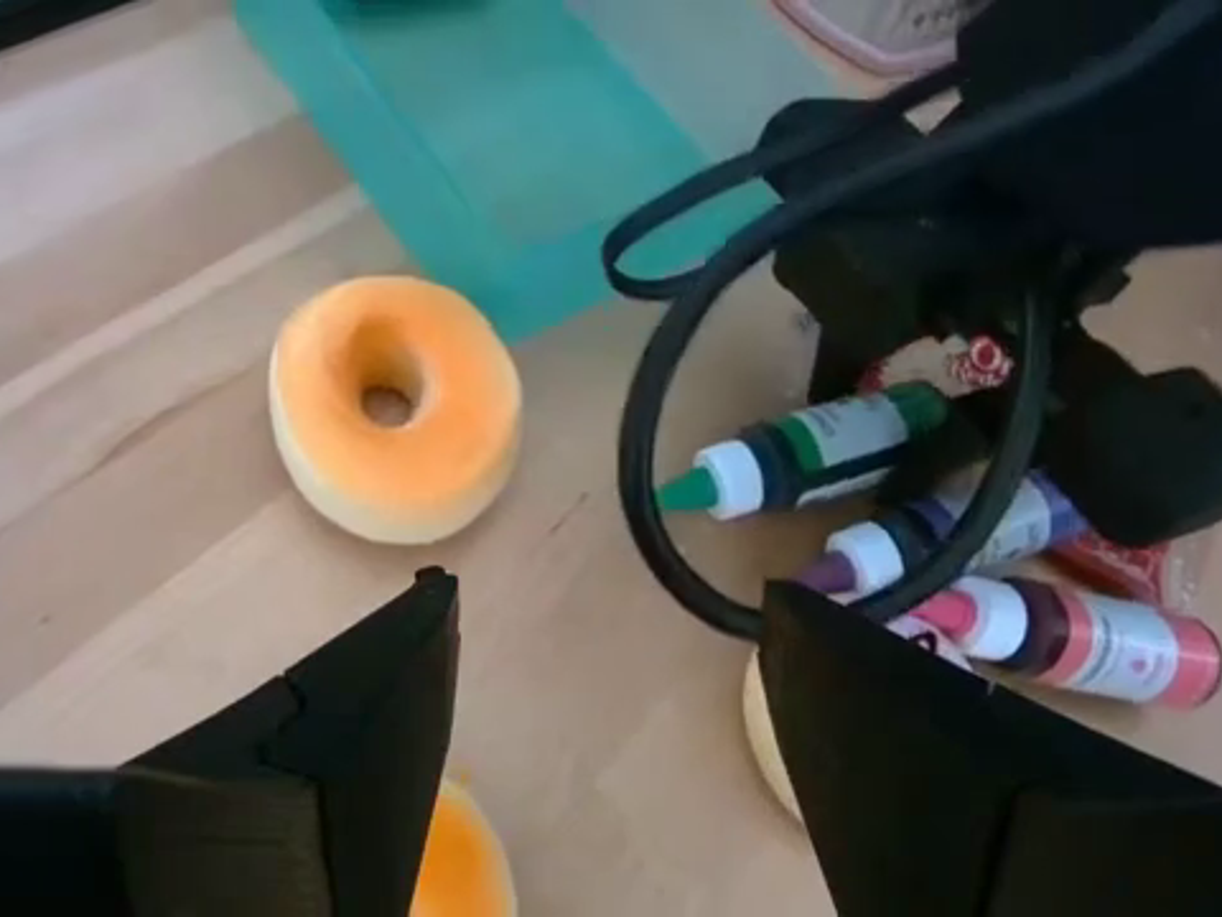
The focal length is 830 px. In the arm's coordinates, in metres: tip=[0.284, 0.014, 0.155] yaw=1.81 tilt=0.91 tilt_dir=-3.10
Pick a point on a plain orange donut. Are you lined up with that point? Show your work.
Plain orange donut: pixel (395, 406)
Where the gripper would land if lowered straight down: (434, 801)
Error right in the picture ≈ -0.024 m
Error up in the picture ≈ 0.127 m
Picture right, in the arm's axes = (cos(yaw), sin(yaw)) = (cos(1.81), sin(1.81)) = (-0.237, 0.972)
Picture up, in the arm's axes = (-sin(yaw), cos(yaw)) = (-0.972, -0.237)
Move = error right · picture right + error up · picture up = -0.024 · (-0.237, 0.972) + 0.127 · (-0.972, -0.237) = (-0.118, -0.053) m
Target = tip + move = (0.284, 0.014) + (-0.118, -0.053) = (0.166, -0.039) m
Length of the move = √((-0.118)² + (-0.053)²) = 0.129 m
Lined up (within 0.02 m)? 0.129 ≥ 0.02, so no
